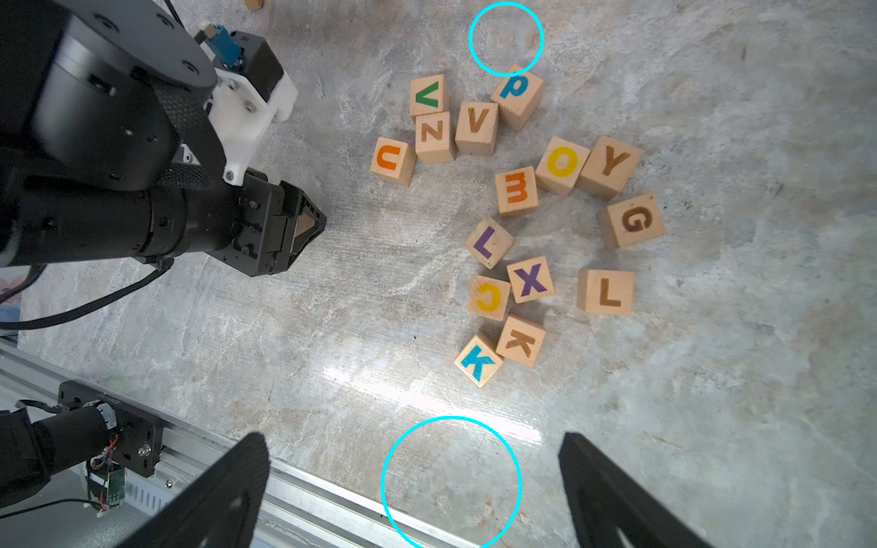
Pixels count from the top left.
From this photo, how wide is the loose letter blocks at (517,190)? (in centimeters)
About 3 cm, judging by the image.
